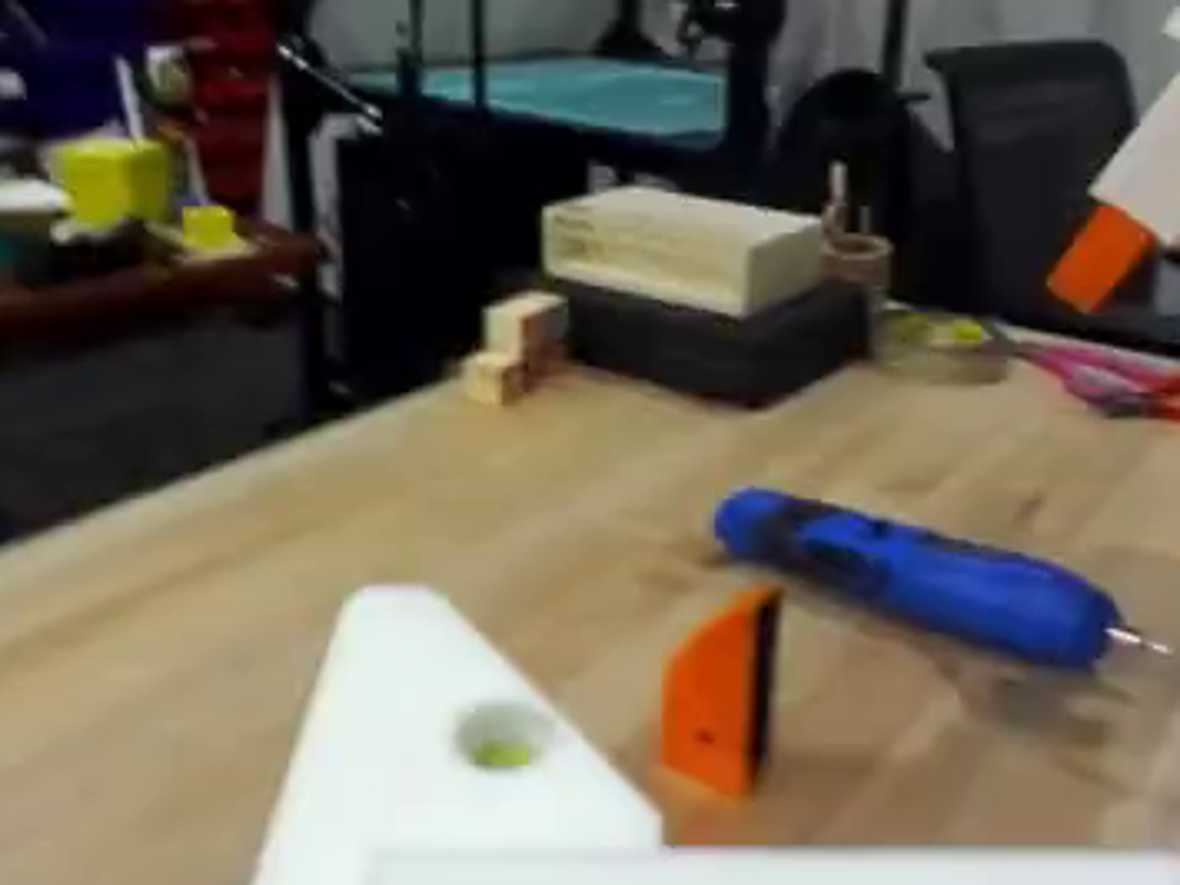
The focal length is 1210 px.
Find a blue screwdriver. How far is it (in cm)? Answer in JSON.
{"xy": [998, 600], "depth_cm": 54.9}
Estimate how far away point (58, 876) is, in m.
0.423
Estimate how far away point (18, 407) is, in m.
3.014
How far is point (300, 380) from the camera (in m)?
2.982
